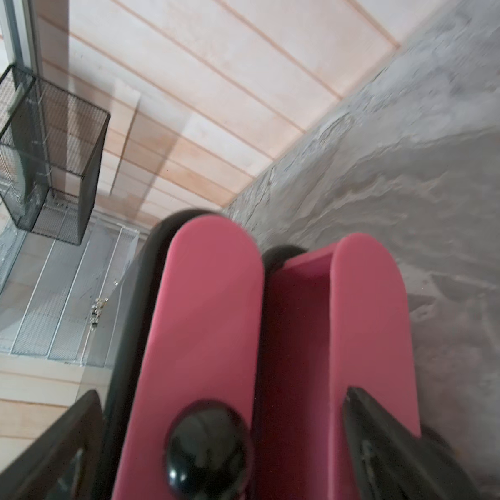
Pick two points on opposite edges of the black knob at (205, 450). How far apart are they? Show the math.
Actual size ~ 2.8 cm
Edges: (165, 450), (249, 450)
Size in pixels = 249 - 165 = 84 px
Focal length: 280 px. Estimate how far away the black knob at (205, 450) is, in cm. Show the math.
Distance = focal length * actual size / size in pixels = 280 * 2.8 / 84 = 9.3 cm
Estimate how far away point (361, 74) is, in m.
0.351
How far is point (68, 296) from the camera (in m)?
0.660
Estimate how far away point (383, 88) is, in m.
0.285
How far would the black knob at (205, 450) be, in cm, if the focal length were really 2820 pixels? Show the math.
Distance = focal length * actual size / size in pixels = 2820 * 2.8 / 84 = 94.0 cm
